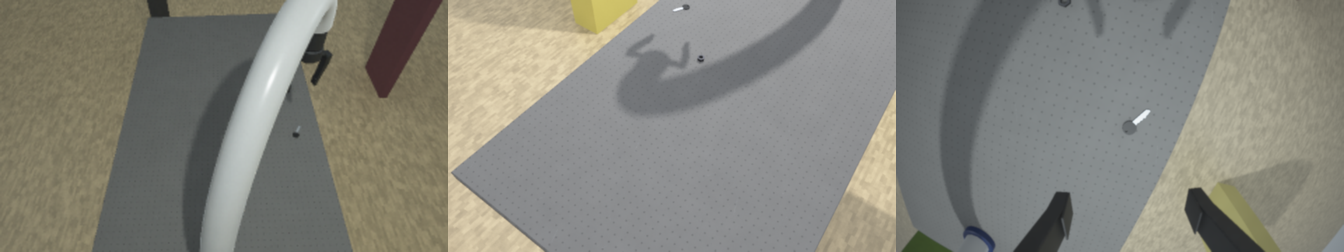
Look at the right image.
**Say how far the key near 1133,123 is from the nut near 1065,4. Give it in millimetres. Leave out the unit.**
195

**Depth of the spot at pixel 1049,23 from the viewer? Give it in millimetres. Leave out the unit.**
265

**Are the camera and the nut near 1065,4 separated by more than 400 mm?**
no

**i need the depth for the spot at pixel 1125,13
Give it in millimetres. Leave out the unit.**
264

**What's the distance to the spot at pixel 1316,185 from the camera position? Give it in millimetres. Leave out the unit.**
1563

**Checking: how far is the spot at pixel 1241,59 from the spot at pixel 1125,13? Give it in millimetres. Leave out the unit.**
1203

